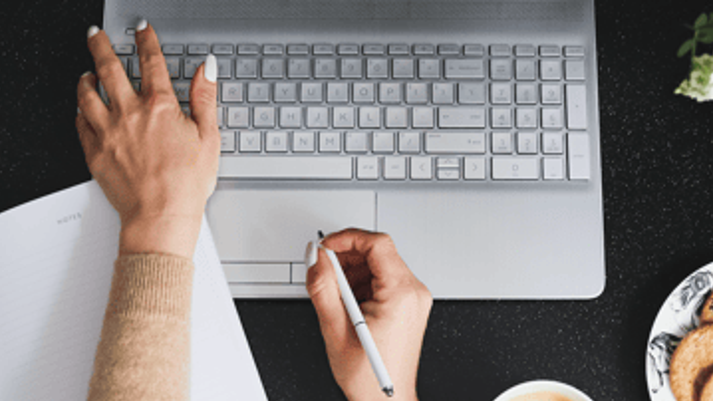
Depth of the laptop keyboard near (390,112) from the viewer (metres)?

0.57

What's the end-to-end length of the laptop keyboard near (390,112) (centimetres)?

33

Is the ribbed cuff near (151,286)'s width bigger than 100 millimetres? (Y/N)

N

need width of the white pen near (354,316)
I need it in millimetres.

9

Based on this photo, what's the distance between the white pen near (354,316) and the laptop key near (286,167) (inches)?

5

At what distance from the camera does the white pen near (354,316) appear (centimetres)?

52

